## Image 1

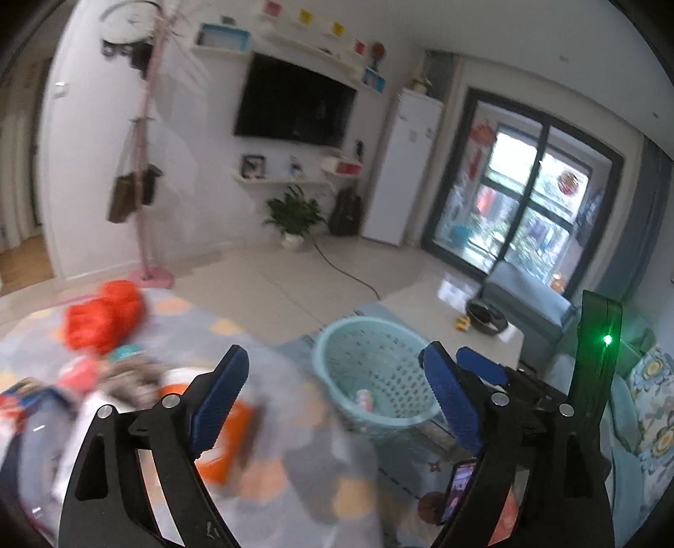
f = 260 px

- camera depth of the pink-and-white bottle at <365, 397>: 0.63 m.
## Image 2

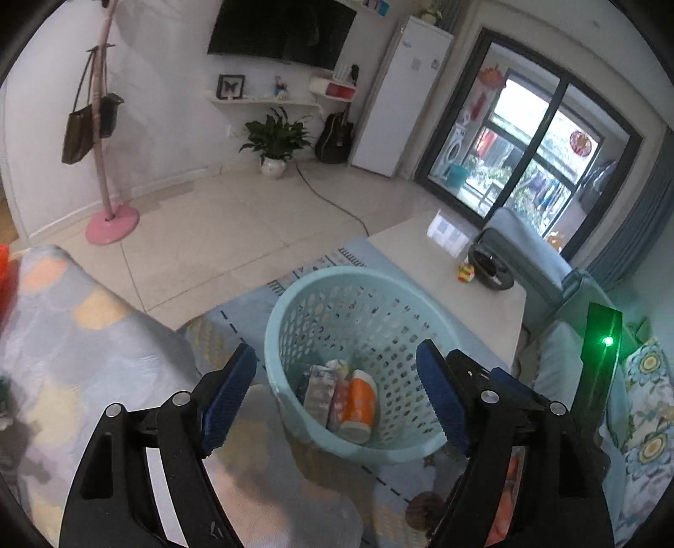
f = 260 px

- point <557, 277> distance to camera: 1.29 m.
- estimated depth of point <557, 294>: 1.21 m.
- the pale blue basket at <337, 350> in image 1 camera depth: 0.56 m.
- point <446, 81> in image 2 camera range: 1.93 m.
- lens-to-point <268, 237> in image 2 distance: 1.39 m.
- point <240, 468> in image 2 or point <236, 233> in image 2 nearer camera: Point <240, 468> in image 2.
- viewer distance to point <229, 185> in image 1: 1.71 m.
